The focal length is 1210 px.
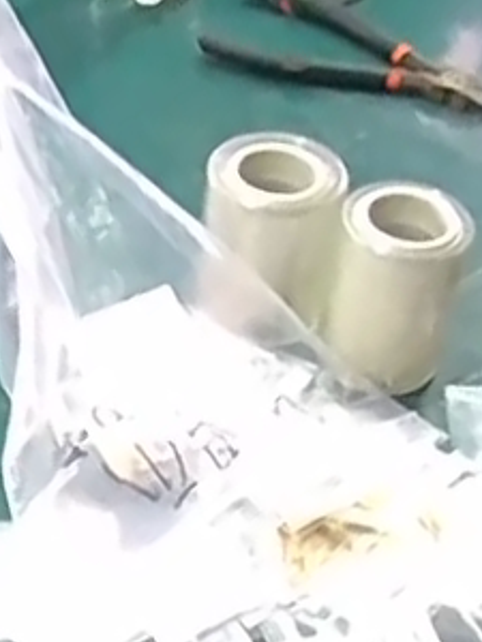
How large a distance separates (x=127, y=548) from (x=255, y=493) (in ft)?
0.156

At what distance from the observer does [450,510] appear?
0.416 m

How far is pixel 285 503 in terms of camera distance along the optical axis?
405 millimetres

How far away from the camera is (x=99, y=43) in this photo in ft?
2.248

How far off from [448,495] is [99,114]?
330 millimetres

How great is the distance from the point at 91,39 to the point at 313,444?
349 millimetres

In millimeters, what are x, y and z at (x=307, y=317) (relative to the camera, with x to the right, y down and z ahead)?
(25, -1, 462)

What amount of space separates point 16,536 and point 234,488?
0.075 meters

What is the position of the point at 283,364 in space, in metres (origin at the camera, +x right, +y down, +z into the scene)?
(0.016, 0.017, 0.463)

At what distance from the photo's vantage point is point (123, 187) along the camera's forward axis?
430 mm

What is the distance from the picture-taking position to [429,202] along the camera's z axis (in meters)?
0.454

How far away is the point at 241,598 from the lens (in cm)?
37.9

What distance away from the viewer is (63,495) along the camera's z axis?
40.5 cm

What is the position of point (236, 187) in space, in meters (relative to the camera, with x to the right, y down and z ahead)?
(-0.002, -0.048, 0.452)

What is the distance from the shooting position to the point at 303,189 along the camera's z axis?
0.470 meters

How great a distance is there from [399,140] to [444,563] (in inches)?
10.13

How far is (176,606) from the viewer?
14.76 inches
